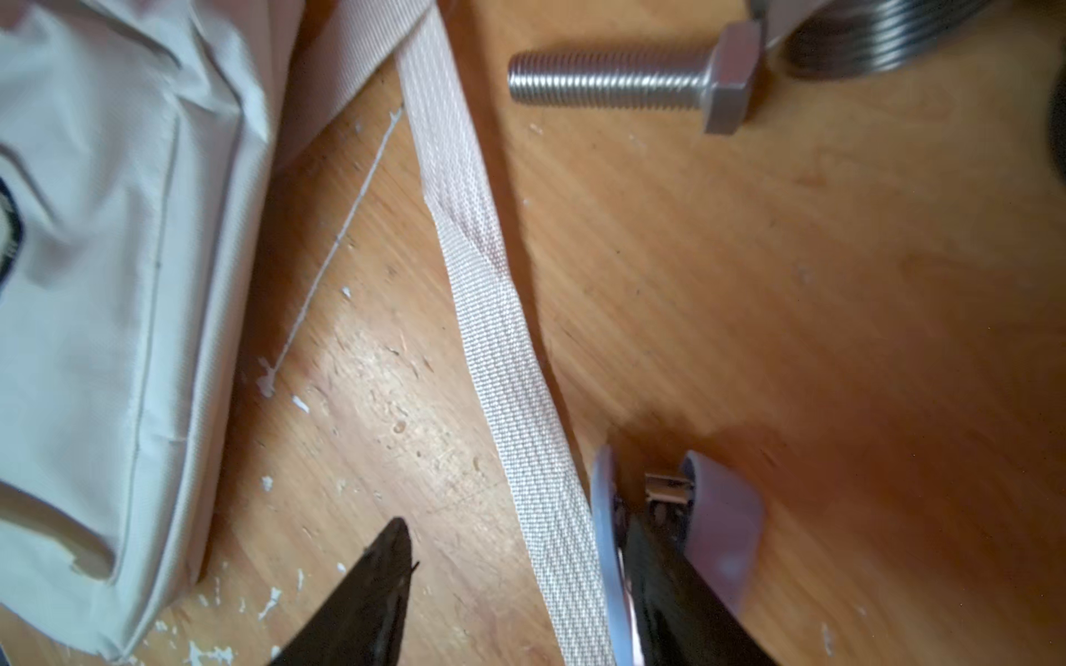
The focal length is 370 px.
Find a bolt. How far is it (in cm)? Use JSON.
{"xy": [705, 79], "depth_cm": 8.9}
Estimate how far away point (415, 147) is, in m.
0.135
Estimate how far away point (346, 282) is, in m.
0.149
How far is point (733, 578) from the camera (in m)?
0.097
